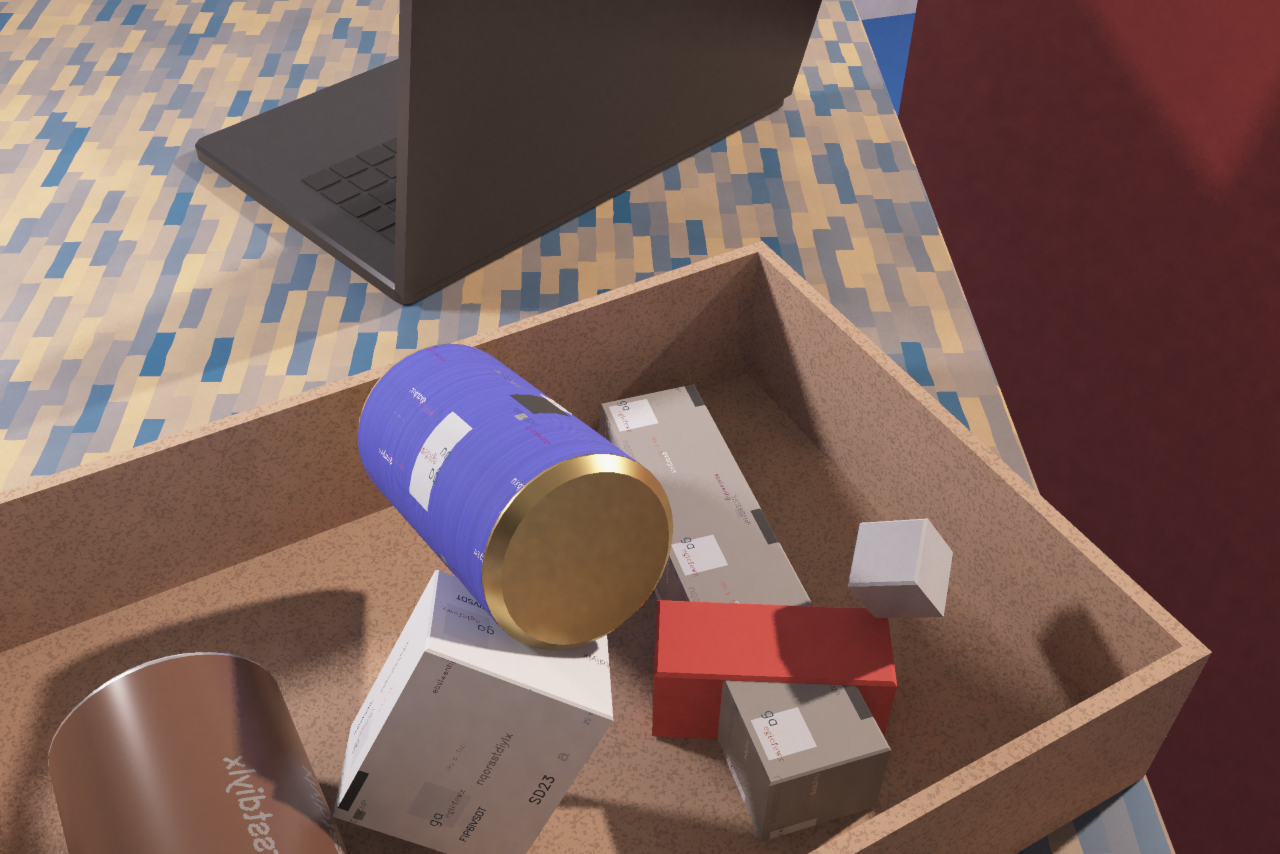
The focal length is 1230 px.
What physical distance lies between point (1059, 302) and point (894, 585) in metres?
1.106

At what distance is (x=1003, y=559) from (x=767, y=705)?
0.375 ft

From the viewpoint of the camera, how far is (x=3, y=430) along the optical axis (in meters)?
0.570

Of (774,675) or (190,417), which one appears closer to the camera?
(774,675)

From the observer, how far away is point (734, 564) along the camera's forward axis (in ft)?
1.512

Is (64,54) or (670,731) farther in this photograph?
(64,54)

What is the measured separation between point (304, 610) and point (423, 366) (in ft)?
0.403

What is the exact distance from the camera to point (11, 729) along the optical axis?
1.476ft

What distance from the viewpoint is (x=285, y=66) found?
0.832 meters

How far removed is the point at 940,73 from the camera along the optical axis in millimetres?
1899

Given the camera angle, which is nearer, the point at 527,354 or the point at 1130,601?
the point at 1130,601

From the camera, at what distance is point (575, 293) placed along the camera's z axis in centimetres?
65.0

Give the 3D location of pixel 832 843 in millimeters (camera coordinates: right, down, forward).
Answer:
(54, 116, 343)

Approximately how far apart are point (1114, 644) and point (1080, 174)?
3.449 ft

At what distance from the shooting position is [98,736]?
1.207 feet

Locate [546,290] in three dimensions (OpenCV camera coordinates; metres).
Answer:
(-0.050, -0.072, 0.651)

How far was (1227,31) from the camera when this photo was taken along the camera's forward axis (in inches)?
40.84
